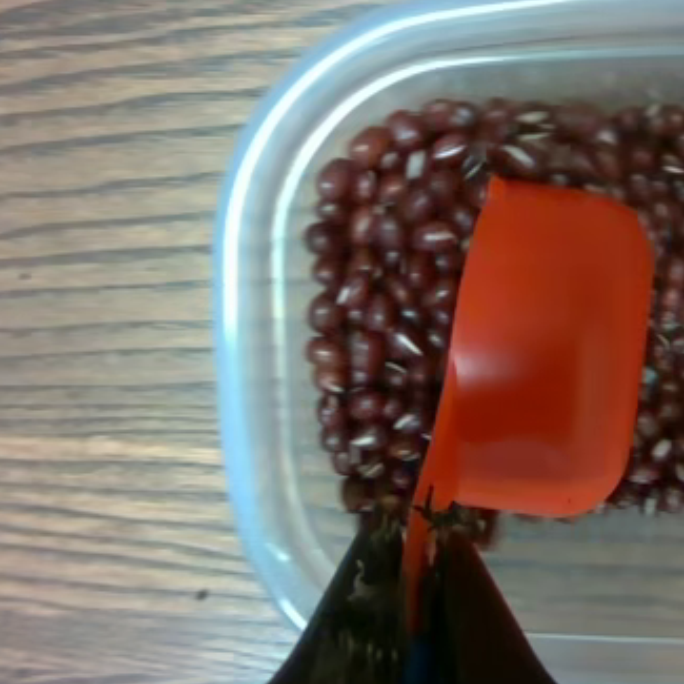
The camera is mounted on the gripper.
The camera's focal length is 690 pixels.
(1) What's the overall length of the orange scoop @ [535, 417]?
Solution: Probably 5.7 cm.
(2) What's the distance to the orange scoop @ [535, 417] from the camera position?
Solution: It's roughly 11.1 cm from the lens.
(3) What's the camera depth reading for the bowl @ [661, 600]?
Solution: Roughly 18.5 cm from the viewpoint.
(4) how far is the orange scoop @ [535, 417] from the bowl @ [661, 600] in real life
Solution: About 10.7 cm.
